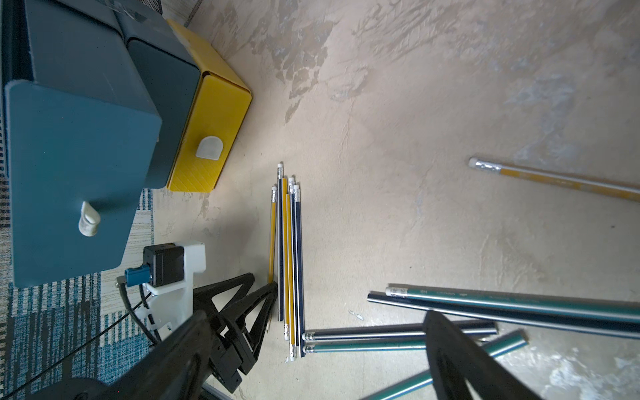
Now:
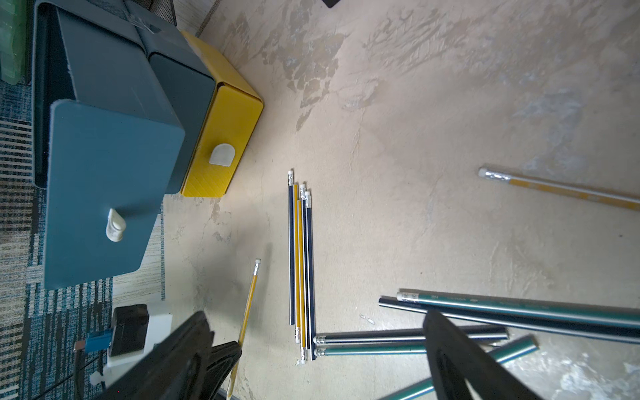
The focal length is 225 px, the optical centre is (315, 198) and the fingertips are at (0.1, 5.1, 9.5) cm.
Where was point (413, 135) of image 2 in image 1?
[402, 125]
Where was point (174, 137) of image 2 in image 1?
[150, 126]
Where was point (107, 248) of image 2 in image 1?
[81, 243]
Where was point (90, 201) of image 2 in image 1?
[59, 193]
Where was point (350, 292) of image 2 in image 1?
[339, 288]
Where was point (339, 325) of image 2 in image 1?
[328, 321]
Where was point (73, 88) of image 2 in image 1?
[33, 69]
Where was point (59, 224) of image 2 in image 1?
[26, 217]
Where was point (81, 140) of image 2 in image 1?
[44, 126]
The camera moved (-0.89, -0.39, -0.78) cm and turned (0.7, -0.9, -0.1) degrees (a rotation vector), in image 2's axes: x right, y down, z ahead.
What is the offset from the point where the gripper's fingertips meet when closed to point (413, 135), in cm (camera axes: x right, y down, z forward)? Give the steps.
In image 1: (402, 125)
Lens distortion: small
With the camera's turn undone = (402, 125) rotated by (-0.7, 0.9, 0.1) degrees = (406, 128)
Shift in x = 406 − 413 = -7 px, too small to triangulate
Estimated depth ≈ 20.8 cm
Right of the camera ≈ 9.0 cm
Down from the camera ≈ -5.4 cm
From the fingertips = (right, down, depth) − fingertips = (9.0, -5.4, 20.8) − (0.1, 5.1, 9.5) = (8.9, -10.5, 11.3) cm
Is that point where the fingertips would close? no
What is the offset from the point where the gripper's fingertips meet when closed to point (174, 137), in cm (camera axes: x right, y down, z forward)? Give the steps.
In image 1: (150, 126)
Lens distortion: small
With the camera's turn undone = (150, 126) rotated by (-0.7, 0.9, 0.1) degrees = (156, 130)
Shift in x = 156 − 174 = -18 px
Pixels from centre = 156 − 315 = -159 px
Depth = (focal length × move right − pixels from centre × move ahead) / shift = (225 × (-0.89) − (-159) × (-0.78)) / (-18) = (-200.25 − 124.02) / (-18) = -324.27 / (-18) = 18.0 cm
Right of the camera ≈ -11.3 cm
Down from the camera ≈ -4.5 cm
From the fingertips = (right, down, depth) − fingertips = (-11.3, -4.5, 18.0) − (0.1, 5.1, 9.5) = (-11.4, -9.6, 8.5) cm
Is that point where the fingertips would close? no
